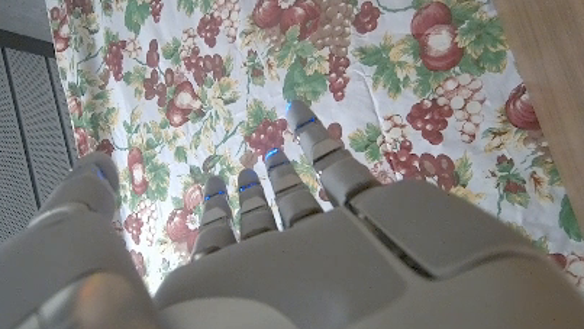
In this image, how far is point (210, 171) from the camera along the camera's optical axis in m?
0.612

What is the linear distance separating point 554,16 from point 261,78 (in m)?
0.386

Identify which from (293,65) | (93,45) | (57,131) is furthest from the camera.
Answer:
(57,131)

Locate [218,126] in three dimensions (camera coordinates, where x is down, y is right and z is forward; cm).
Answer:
(-6.7, -14.5, 60.8)

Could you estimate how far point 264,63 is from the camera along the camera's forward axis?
58.2 centimetres

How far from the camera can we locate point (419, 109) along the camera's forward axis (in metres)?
0.519

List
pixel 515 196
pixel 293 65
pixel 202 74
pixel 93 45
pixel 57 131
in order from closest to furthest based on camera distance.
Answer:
pixel 515 196
pixel 293 65
pixel 202 74
pixel 93 45
pixel 57 131

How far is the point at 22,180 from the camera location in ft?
3.785

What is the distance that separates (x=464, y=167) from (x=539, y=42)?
0.548ft

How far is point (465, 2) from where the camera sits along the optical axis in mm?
502

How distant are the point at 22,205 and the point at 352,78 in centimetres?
131.4

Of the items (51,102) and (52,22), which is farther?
(51,102)

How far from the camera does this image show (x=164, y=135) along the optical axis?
0.644m

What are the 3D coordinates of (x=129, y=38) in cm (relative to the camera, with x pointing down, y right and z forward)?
(-26.0, -36.4, 67.3)

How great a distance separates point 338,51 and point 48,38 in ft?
5.272

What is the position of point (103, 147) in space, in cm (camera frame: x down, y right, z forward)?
(-3.6, -43.2, 68.8)

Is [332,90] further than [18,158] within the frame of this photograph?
No

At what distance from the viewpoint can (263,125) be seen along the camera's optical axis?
1.912 ft

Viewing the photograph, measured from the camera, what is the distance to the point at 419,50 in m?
0.518

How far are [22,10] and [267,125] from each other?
4.482 ft

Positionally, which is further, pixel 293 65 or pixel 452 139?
pixel 293 65

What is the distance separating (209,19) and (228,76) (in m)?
0.116

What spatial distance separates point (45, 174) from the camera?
1.243 m
